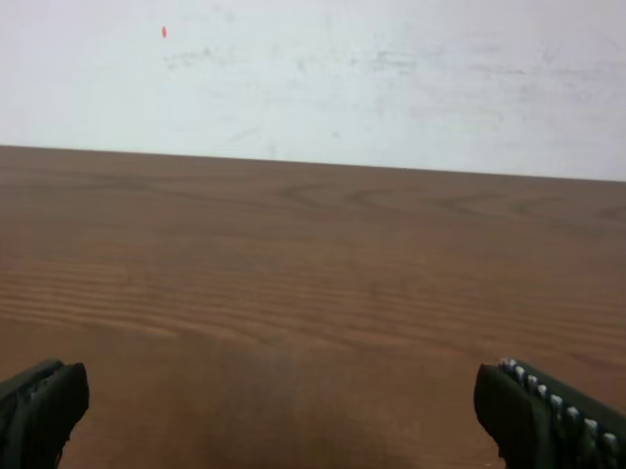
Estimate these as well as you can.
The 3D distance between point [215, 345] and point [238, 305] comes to 5 cm.
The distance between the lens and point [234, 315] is 34 cm.
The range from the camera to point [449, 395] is 29 cm.
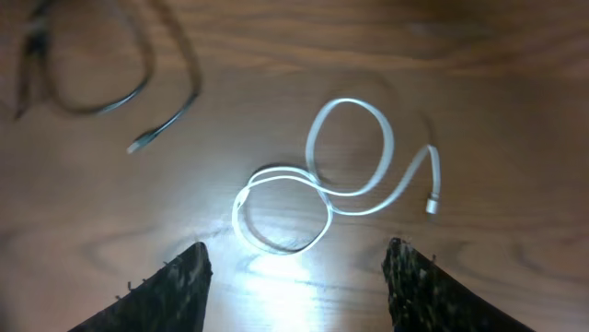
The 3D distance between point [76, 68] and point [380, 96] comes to 33 cm.
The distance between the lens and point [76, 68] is 32 cm.
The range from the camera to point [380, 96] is 31 cm.
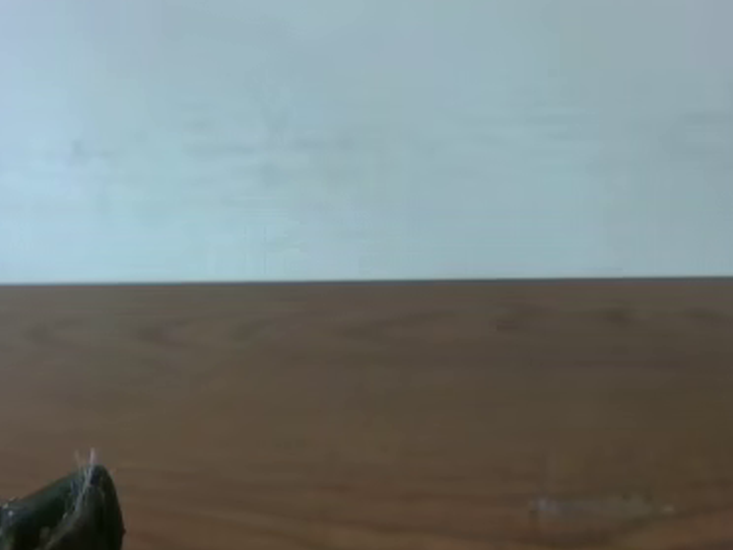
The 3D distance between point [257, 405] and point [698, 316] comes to 37 cm.
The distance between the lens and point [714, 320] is 52 cm.
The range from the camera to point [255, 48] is 59 cm.
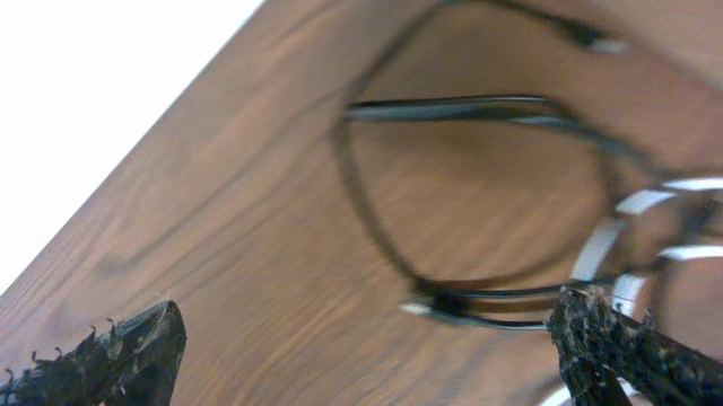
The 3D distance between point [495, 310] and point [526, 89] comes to 13 cm.
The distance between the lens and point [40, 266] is 35 cm.
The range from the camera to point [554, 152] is 20 cm.
